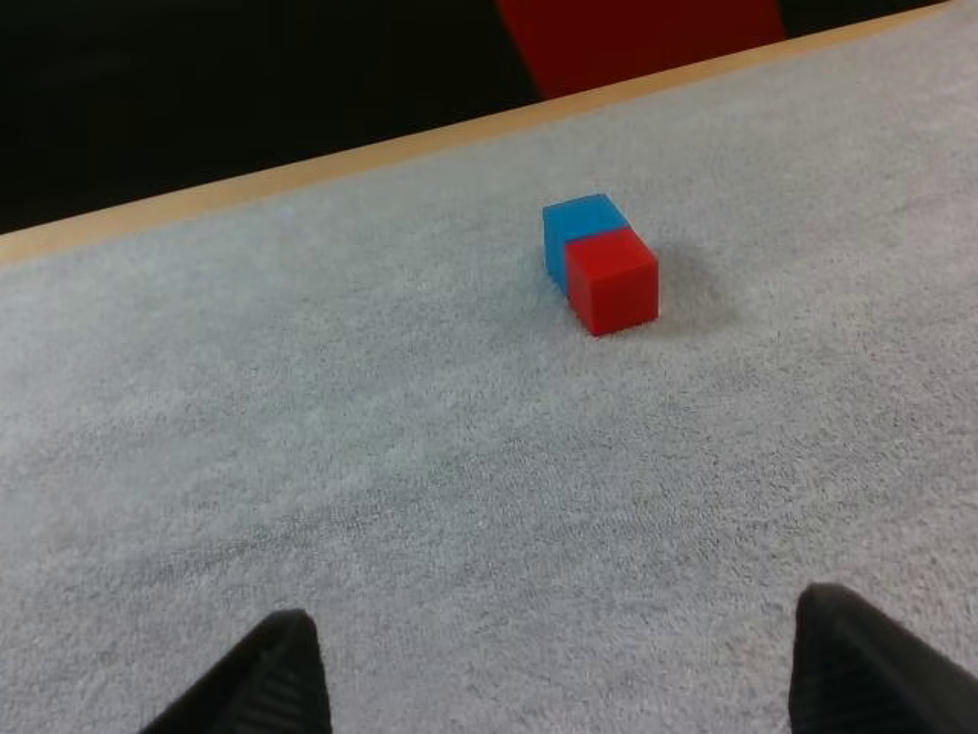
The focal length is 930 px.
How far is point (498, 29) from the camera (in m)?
1.02
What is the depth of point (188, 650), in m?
0.39
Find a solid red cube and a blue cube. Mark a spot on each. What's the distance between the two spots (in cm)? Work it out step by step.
Solid red cube: at (613, 271), depth ≈ 49.2 cm
Blue cube: at (592, 214), depth ≈ 53.5 cm
Difference across the image ≈ 3.8 cm
Depth difference = 53.5 - 49.2 = 4.3 cm
Straight-line distance = √(difference across the image² + depth difference²) = √(3.8² + 4.3²) = 5.7 cm
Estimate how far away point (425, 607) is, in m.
0.39
